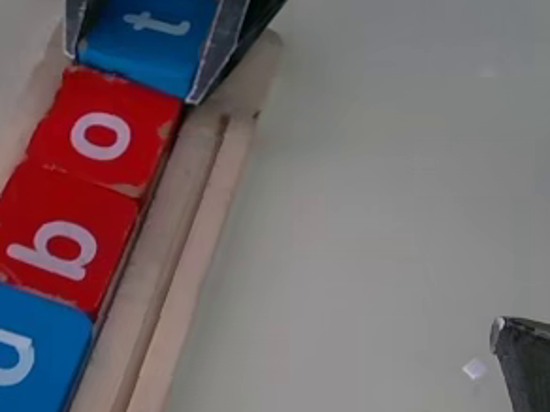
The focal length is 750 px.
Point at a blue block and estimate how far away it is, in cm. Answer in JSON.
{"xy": [145, 40], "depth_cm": 19.0}
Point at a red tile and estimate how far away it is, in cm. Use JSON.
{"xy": [57, 234], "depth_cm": 16.9}
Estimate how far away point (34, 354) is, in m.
0.157
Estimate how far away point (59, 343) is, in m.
0.159
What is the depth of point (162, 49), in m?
0.189
